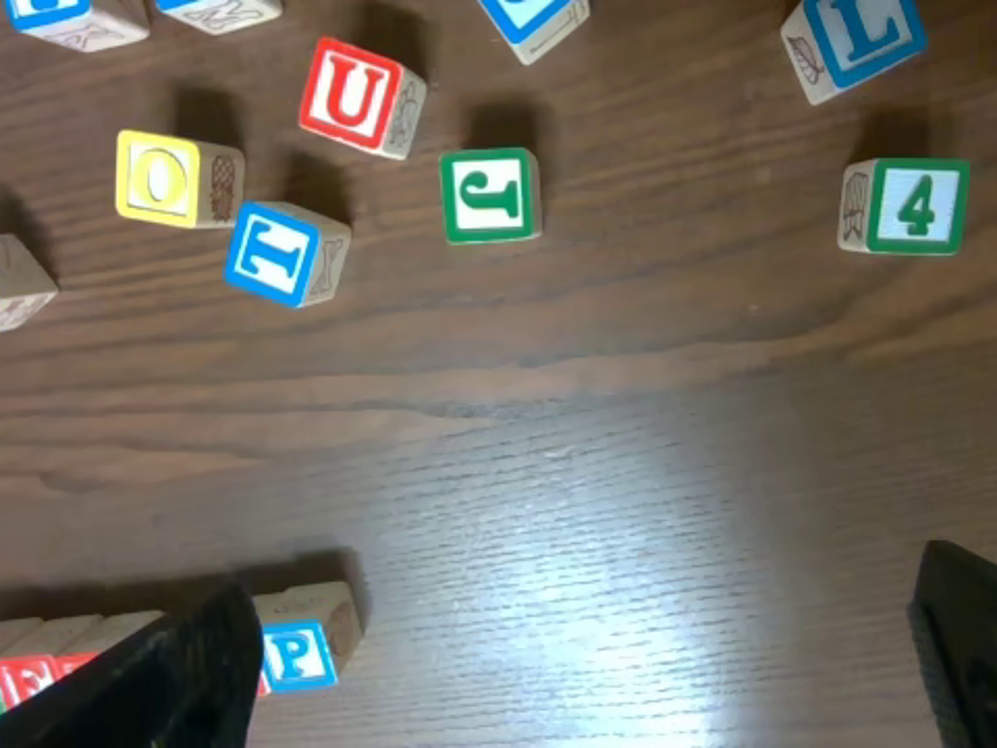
From the wrist camera view, how far is the green-lettered cube at pixel (491, 177) from the fingertips? Use a full sentence.
The separation between the fingertips and the green-lettered cube at pixel (491, 177) measures 16.6 centimetres.
I need the approach-axis distance from the fingertips to the yellow cube at pixel (181, 175). Use a full sentence.
The forward offset of the yellow cube at pixel (181, 175) from the gripper's fingertips along the tool axis is 16.7 centimetres.
With depth held fixed, what translation aligns the gripper with the yellow cube at pixel (181, 175)? Use a full sentence.
The gripper is lined up with the yellow cube at pixel (181, 175) once it moves 13.4 centimetres left and 3.6 centimetres up.
